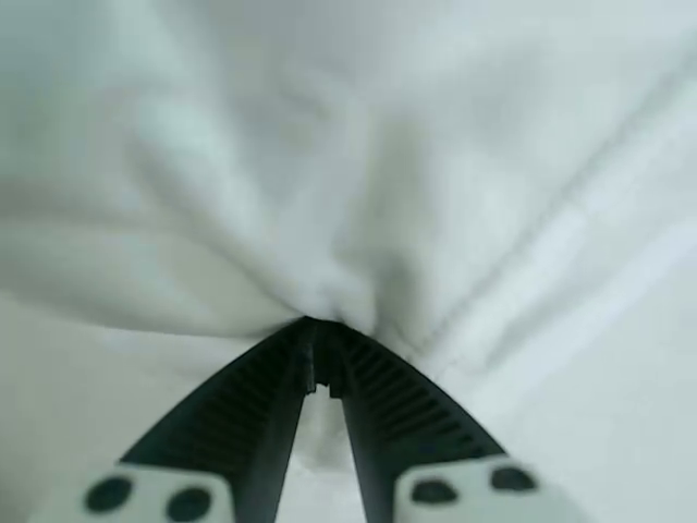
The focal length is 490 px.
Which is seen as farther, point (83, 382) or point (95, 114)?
point (83, 382)

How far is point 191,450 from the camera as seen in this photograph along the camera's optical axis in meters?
0.085

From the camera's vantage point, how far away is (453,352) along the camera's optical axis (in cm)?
12.3

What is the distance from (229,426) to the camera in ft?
0.300

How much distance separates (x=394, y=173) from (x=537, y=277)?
1.62 inches

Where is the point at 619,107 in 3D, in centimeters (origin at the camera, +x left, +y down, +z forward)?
(-5.3, -3.1, 10.0)

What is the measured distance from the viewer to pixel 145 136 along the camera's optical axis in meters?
0.104

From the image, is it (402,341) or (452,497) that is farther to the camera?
(402,341)

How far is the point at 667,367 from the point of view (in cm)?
12.4

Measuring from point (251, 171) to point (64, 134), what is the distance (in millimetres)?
39

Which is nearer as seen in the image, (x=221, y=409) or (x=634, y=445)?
(x=221, y=409)

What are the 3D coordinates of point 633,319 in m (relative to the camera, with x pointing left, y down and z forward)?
(-0.066, 0.014, 0.118)

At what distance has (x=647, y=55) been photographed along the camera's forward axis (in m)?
0.096

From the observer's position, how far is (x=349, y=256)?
116mm

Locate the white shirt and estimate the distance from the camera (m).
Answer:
(252, 162), 0.107 m

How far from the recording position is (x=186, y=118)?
103 millimetres

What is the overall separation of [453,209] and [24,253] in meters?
0.100
